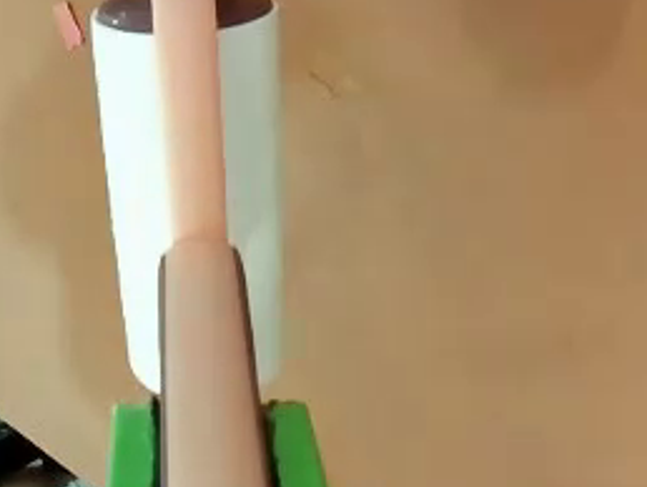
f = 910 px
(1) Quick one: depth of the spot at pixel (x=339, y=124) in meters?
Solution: 0.367 m from the camera.
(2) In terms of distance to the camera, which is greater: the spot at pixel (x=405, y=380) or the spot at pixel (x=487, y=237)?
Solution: The spot at pixel (x=405, y=380) is the more distant one.
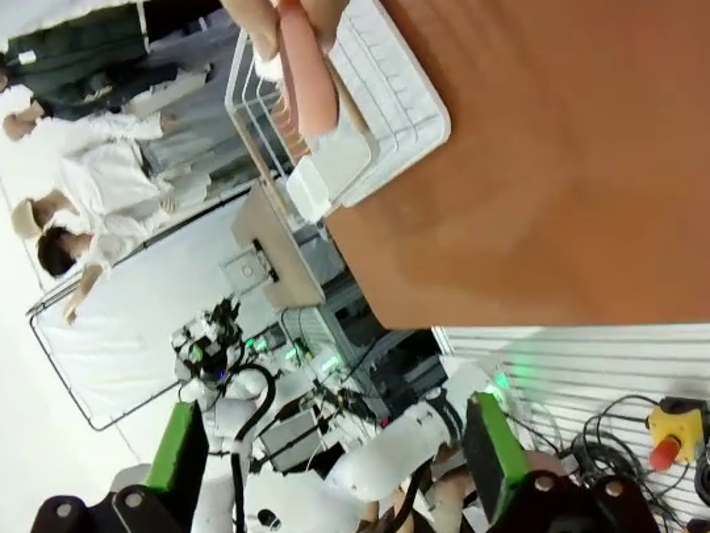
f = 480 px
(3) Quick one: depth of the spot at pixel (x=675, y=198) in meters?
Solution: 0.377 m from the camera.
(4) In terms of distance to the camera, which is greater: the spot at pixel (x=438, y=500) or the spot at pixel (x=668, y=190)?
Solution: The spot at pixel (x=438, y=500) is the more distant one.
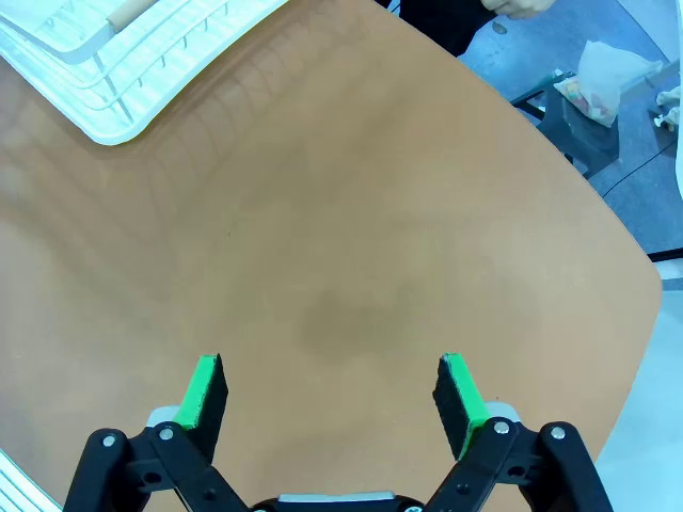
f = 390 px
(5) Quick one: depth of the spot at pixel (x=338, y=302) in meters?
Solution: 0.300 m from the camera.
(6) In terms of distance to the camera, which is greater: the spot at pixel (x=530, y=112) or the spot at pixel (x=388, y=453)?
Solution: The spot at pixel (x=530, y=112) is the more distant one.
